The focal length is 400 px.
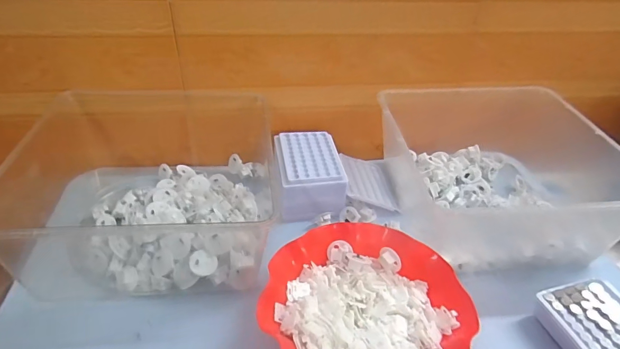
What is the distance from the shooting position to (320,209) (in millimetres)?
591

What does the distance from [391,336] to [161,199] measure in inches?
13.70

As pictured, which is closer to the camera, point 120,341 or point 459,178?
point 120,341

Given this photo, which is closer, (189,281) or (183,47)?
(189,281)

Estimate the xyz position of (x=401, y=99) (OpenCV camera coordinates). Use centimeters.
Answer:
(14.8, -12.2, 64.5)

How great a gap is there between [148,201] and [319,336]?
0.303 m

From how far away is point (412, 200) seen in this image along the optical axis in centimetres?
60.2

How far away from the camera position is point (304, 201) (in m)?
0.583

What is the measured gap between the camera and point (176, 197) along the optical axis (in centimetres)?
54.3

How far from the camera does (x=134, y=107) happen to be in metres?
0.616

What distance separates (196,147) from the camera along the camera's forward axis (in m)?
0.678

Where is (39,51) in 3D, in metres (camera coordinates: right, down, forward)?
(-0.377, -0.172, 0.555)

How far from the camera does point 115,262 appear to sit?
488mm

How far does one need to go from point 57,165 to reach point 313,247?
17.13 inches

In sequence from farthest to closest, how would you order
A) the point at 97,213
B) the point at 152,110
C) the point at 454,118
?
the point at 454,118, the point at 152,110, the point at 97,213

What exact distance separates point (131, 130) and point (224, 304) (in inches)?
13.16

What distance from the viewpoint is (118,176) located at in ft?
2.126

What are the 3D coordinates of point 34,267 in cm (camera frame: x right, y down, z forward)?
(-33.2, 11.2, 47.8)

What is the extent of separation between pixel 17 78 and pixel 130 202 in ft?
0.783

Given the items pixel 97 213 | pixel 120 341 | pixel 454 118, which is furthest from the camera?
pixel 454 118

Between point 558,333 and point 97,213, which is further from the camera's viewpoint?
point 97,213

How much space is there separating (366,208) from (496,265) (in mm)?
194

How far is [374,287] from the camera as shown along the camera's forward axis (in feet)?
1.494
